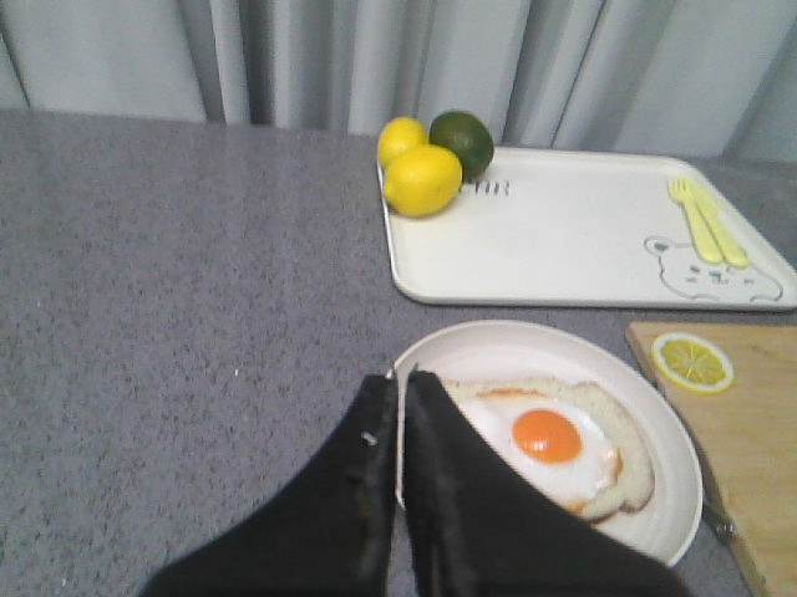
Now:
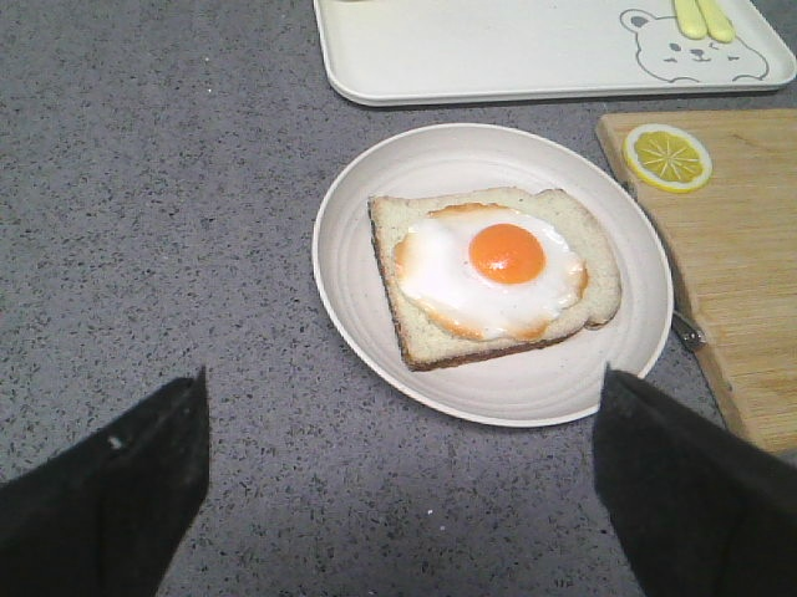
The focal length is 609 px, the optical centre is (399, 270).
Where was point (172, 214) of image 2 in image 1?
[256, 382]
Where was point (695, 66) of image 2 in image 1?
[714, 286]
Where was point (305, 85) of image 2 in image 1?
[374, 283]
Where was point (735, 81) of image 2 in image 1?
[752, 300]
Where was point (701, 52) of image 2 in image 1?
[719, 275]
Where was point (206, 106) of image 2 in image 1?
[291, 296]
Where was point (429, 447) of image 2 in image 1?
out of view
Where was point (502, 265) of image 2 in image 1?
[542, 446]
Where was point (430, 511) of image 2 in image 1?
out of view
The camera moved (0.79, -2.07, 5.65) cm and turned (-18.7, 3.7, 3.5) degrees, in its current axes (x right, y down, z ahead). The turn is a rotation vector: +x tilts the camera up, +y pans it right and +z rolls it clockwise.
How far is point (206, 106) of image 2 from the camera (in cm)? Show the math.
In image 1: (291, 296)
Lens distortion: small
Without the rotation = (291, 296) rotated by (18.7, -3.7, -3.5) degrees = (240, 100)
Disparity in x = 240 − 206 = 34 px
Pixels from centre = 240 − 399 = -159 px
Depth = (focal length × move right − pixels from centre × move ahead) / disparity = (609 × 0.79 − (-159) × 5.65) / 34 = (481.11 − (-898.35)) / 34 = 1379.46 / 34 = 40.6 cm
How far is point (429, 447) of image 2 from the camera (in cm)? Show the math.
In image 1: out of view, so can't triangulate
Depth ≈ 29.7 cm
